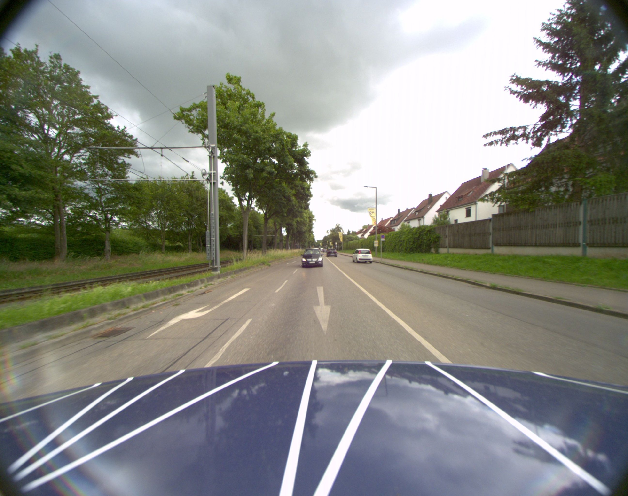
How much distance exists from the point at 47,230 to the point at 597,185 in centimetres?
3851

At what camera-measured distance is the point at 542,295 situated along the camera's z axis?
7320mm

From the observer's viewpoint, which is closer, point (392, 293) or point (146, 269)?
point (392, 293)

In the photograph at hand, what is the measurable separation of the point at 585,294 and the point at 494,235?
8120 mm

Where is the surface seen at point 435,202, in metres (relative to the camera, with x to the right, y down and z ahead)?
(25.59, -10.26, 46.82)

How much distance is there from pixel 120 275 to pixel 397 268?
69.2ft

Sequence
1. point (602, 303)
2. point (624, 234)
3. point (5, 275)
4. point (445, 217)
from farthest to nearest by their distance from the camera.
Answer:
point (445, 217), point (5, 275), point (624, 234), point (602, 303)

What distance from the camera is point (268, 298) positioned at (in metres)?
7.58

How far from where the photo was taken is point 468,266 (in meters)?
14.2

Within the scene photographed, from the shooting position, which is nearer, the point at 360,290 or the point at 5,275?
the point at 360,290

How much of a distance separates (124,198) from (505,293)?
88.5 feet

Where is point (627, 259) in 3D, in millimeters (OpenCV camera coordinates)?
(11811, 323, 8342)

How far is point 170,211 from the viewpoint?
27.5 m

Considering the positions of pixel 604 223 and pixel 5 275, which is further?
pixel 5 275

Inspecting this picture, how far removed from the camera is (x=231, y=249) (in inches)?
2230

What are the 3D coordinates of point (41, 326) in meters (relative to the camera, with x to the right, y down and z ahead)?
(-5.08, 1.41, 4.10)

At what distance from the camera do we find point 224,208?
42.5 metres

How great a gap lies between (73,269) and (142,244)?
1217 cm

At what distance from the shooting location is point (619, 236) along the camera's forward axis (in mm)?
8479

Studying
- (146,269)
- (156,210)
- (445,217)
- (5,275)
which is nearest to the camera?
(5,275)

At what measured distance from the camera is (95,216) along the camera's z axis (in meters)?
18.1

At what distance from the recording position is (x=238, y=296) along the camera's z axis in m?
8.11

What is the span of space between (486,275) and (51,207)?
82.8ft
